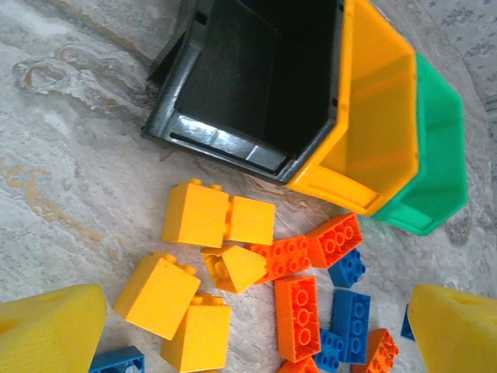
**So how far away from us is the yellow brick near column 235, row 267 in this picture? I need it in centimeters. No need to be exact. Return JSON.**
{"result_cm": 21}

**Tell me the width of the yellow brick near column 235, row 267 in the real world. I need it in centimeters. No need to be exact. Return JSON.**
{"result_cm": 4}

**Which is more close to camera, the yellow lego near column 154, row 301 or the blue brick near column 351, row 306? Return JSON.**
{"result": "yellow lego"}

**To pick up the yellow lego near column 154, row 301, how wide is it across? I need it in centimeters. No need to be exact. Return JSON.**
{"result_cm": 4}

**Between the yellow lego near column 154, row 301 and the blue brick near column 351, row 306, how far is it? I need it in centimeters. No need to be exact. Return JSON.**
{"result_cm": 20}

